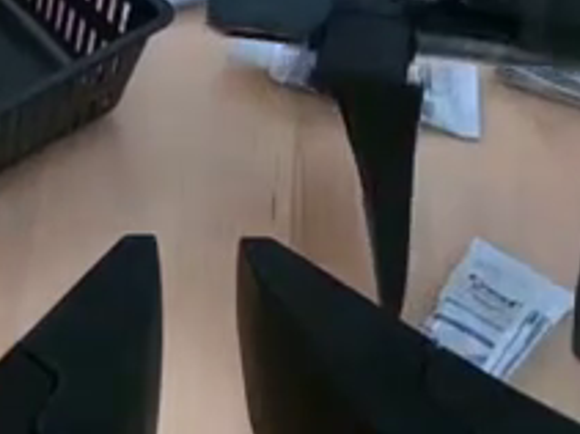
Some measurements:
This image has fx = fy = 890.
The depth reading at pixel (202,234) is 308 millimeters.
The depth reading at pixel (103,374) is 71 millimeters.
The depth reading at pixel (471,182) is 346 millimeters.
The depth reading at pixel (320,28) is 237 millimeters.
